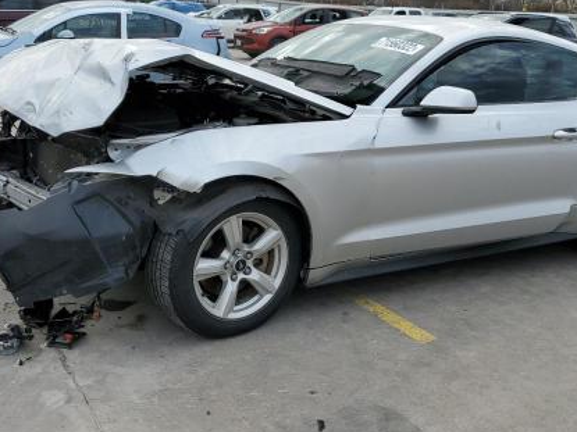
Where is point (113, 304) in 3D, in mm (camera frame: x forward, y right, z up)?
(4150, -977, -498)

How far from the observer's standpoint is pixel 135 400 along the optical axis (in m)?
3.21

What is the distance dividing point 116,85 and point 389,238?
1.65m

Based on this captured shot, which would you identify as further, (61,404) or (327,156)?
(327,156)

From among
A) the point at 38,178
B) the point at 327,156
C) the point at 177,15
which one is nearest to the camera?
the point at 327,156

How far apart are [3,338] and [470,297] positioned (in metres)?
2.65

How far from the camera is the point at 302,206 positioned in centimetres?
376

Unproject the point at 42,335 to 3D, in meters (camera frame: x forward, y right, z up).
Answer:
(3.77, -1.24, -0.61)

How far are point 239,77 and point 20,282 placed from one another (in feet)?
4.79

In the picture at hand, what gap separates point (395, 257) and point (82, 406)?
6.25ft

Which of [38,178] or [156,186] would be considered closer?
[156,186]

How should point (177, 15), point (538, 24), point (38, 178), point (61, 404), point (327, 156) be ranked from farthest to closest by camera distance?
1. point (538, 24)
2. point (177, 15)
3. point (38, 178)
4. point (327, 156)
5. point (61, 404)

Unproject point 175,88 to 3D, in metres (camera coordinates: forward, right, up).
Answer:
(4.75, -0.71, 0.81)

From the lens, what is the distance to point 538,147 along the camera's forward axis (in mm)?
4484

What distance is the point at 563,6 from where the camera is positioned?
54.4m

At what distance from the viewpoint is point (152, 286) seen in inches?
142

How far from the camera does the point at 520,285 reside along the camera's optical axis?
4708 mm

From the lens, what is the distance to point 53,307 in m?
4.04

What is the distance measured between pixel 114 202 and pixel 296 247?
0.96 meters

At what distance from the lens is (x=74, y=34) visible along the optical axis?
1199 centimetres

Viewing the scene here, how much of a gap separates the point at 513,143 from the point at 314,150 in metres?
1.38

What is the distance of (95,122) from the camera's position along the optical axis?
3.51 meters

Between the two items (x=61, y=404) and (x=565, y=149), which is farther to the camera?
(x=565, y=149)
